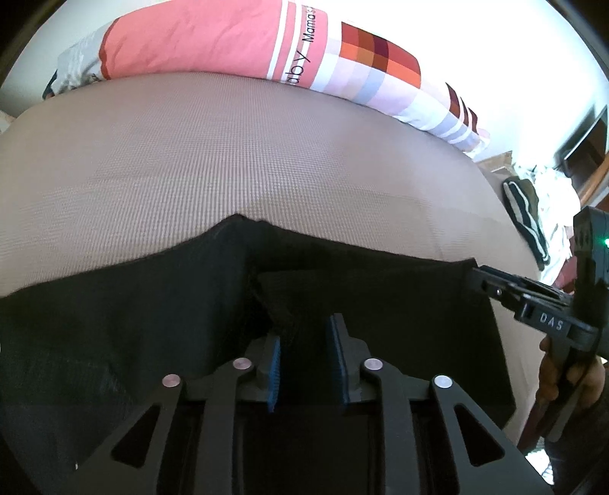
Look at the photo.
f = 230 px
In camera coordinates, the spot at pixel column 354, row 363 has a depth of 7.9 centimeters.
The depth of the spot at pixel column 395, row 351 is 15.4 centimeters.
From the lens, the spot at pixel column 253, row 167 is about 19.0 centimeters away.
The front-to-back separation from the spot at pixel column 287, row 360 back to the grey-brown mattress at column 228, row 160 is 6.3 centimeters.
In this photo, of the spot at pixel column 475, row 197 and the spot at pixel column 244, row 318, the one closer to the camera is the spot at pixel column 244, row 318.
